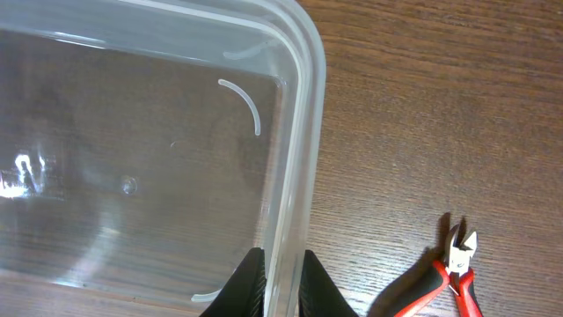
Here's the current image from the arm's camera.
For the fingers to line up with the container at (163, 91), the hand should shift 6.9 centimetres to the left.
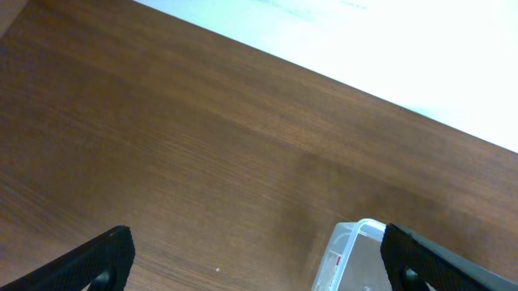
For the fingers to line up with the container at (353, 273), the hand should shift 15.3 centimetres to the right.
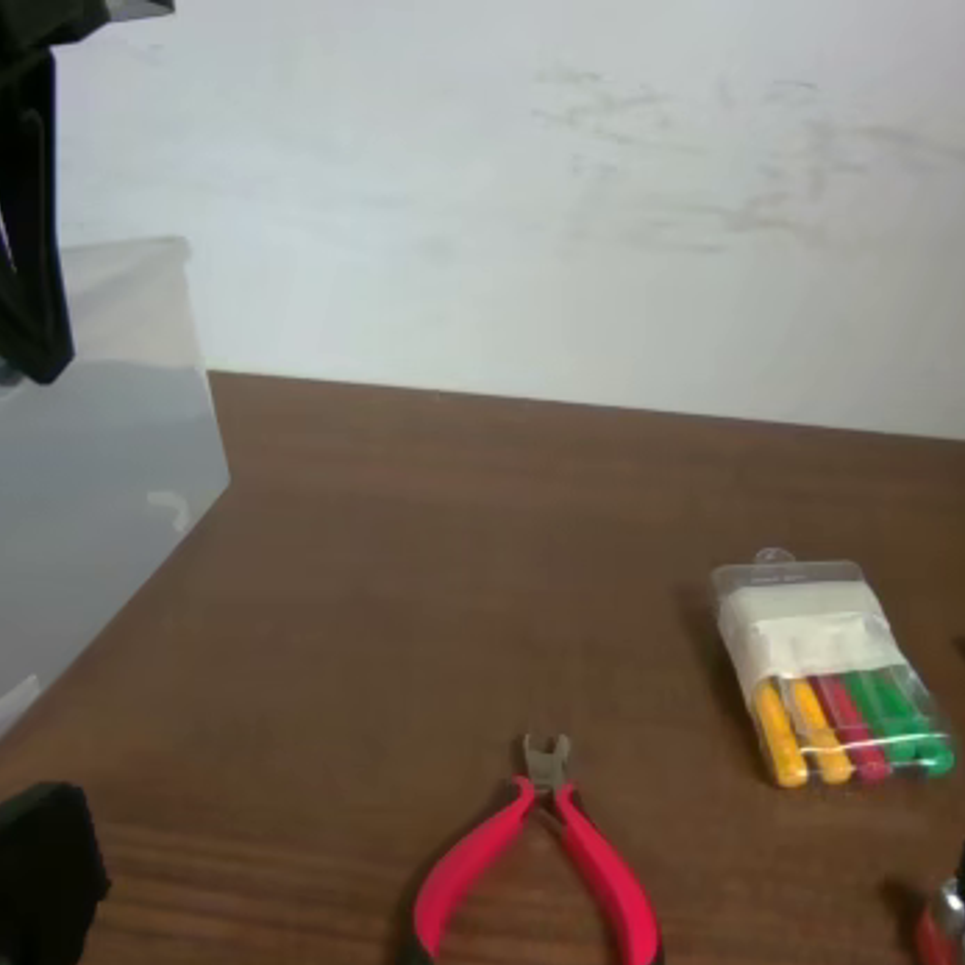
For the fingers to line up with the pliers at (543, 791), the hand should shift 0.7 centimetres to the right.
